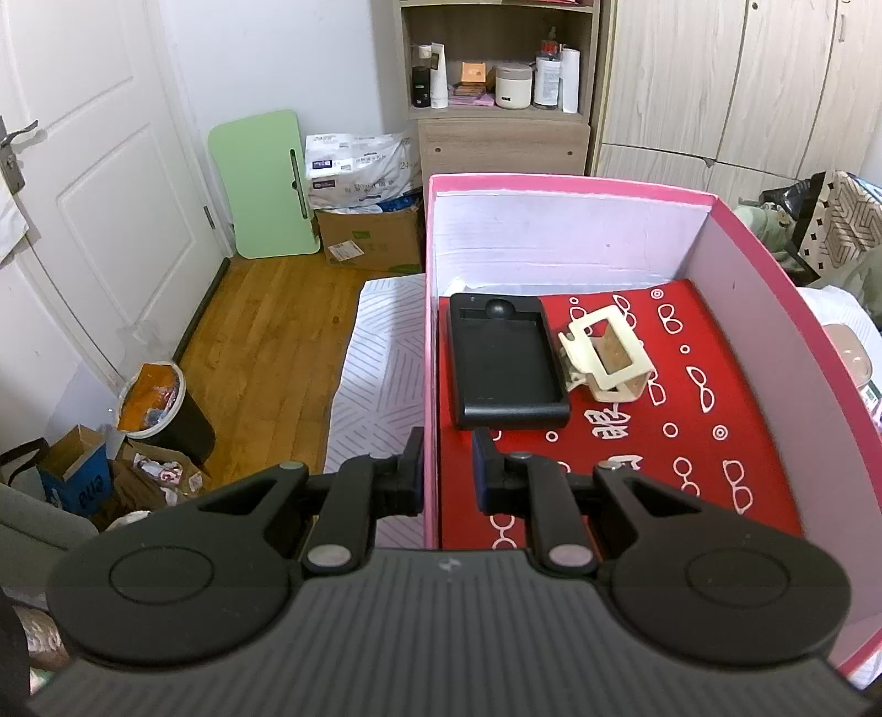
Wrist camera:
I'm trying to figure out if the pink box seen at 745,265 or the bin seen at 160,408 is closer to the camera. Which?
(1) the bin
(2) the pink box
(2) the pink box
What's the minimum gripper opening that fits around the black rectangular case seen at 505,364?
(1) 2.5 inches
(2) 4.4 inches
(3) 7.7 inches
(1) 2.5 inches
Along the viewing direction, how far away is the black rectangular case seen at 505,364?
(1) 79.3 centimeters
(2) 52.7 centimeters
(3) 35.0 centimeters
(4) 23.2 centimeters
(4) 23.2 centimeters
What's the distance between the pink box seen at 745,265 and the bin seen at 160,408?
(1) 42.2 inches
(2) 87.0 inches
(1) 42.2 inches
